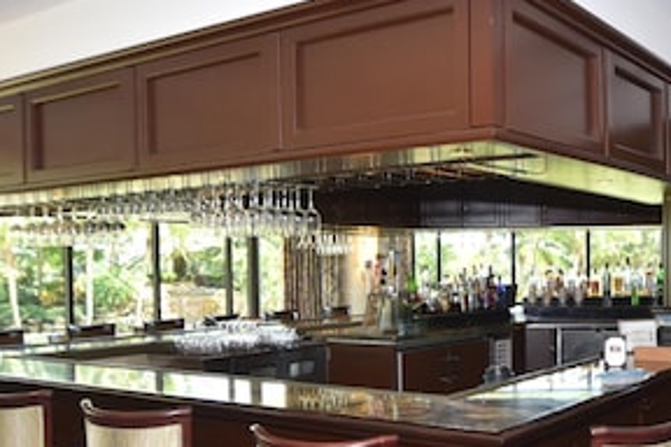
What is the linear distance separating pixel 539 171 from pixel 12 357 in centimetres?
382

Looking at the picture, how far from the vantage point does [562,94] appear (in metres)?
3.40

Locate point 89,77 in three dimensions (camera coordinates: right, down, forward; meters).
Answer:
(-1.27, -0.77, 4.69)

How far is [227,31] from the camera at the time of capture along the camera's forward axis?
3.89 meters

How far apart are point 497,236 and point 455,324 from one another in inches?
150

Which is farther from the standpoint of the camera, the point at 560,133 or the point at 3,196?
the point at 3,196

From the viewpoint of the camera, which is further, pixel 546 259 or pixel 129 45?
pixel 546 259

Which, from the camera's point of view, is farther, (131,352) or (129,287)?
(129,287)

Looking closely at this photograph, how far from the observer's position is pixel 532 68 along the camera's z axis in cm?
318

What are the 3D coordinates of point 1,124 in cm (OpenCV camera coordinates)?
(-197, -58, 538)

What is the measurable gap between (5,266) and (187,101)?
6401 millimetres

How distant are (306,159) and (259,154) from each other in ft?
0.81

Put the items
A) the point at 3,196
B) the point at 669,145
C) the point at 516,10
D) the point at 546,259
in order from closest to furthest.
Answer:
the point at 516,10, the point at 669,145, the point at 3,196, the point at 546,259

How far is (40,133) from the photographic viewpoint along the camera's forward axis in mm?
5076

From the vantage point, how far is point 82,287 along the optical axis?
10001mm

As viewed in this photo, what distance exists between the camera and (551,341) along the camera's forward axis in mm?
8256

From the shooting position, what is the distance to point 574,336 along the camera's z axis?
26.4 ft

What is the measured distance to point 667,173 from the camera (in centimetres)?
431

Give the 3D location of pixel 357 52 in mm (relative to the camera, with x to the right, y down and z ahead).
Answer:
(102, -689, 3403)

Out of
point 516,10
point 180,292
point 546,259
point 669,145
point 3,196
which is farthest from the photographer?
point 546,259

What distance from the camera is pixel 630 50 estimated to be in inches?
152

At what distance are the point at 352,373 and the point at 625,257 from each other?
582 centimetres

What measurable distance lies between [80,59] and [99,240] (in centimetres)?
216
